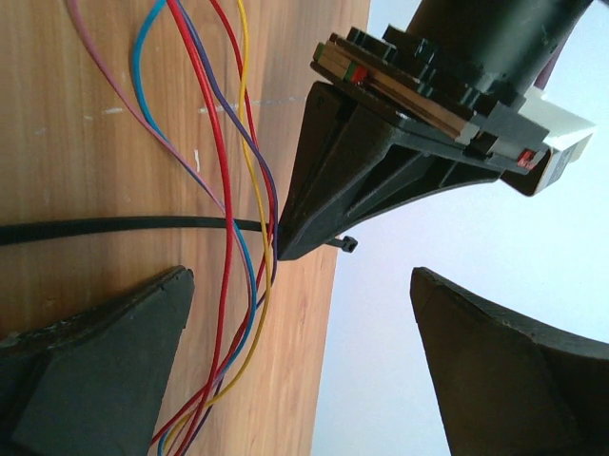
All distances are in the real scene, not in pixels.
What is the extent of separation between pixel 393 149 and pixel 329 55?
4.7cm

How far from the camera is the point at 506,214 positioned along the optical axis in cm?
45.8

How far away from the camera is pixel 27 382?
6.2 cm

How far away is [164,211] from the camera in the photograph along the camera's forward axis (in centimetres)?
13.5

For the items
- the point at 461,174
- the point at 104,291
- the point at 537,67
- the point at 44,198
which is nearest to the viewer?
the point at 44,198

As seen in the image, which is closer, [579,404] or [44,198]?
[579,404]

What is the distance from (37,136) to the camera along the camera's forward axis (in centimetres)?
8.5

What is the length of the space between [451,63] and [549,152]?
9.2 cm

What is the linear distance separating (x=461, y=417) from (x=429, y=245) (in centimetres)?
40.9

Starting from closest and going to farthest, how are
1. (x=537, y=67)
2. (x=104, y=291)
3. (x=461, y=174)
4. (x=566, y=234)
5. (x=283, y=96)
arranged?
(x=104, y=291), (x=537, y=67), (x=461, y=174), (x=283, y=96), (x=566, y=234)

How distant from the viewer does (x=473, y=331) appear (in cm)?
9.7

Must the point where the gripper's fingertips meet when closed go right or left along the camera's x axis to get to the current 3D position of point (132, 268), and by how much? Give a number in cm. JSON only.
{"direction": "left", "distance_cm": 5.0}

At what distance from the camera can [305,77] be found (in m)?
0.260

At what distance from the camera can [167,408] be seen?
0.524 feet

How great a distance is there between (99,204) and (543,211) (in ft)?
1.610

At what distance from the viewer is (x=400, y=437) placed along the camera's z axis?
56.2 centimetres

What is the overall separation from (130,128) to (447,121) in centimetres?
9.9

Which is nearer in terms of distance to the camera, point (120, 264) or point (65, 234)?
point (65, 234)

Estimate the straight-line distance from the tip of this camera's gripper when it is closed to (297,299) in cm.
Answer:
20.3

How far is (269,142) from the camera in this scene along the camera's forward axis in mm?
219

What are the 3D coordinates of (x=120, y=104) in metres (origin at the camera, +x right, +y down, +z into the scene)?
(-0.053, -0.035, 0.107)

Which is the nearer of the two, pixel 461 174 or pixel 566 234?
pixel 461 174

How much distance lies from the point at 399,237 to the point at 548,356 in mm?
442

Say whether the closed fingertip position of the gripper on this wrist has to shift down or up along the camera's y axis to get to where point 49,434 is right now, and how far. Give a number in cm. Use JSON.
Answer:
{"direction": "down", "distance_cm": 2.0}

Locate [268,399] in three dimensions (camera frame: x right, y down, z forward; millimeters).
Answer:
(-28, 146, 309)

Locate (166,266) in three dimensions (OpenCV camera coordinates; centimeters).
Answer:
(-5.2, 1.6, 14.2)

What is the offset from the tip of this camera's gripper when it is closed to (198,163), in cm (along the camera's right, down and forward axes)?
(-3.6, -4.5, 0.2)
